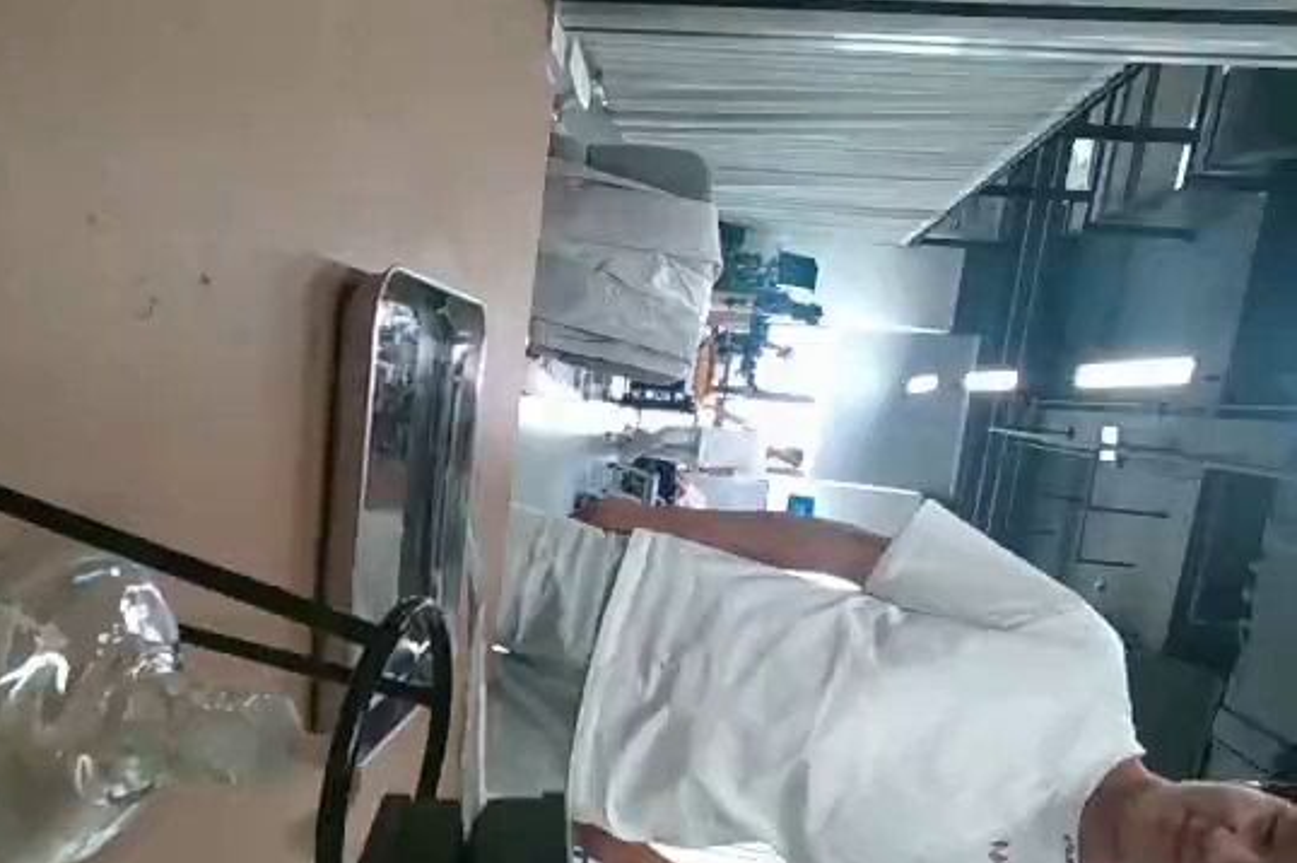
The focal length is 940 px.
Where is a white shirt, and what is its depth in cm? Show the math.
Location: (914, 731)
Edges: (769, 846), (974, 530)
Apparent size = sqrt((974 - 769)^2 + (846 - 530)^2) = 377 px
True size ≈ 40.9 cm
Depth = focal length * true size / apparent size = 940 * 40.9 / 377 = 102.0 cm
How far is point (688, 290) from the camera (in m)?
1.765
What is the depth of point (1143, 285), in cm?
494.9
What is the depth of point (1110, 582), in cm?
513.2
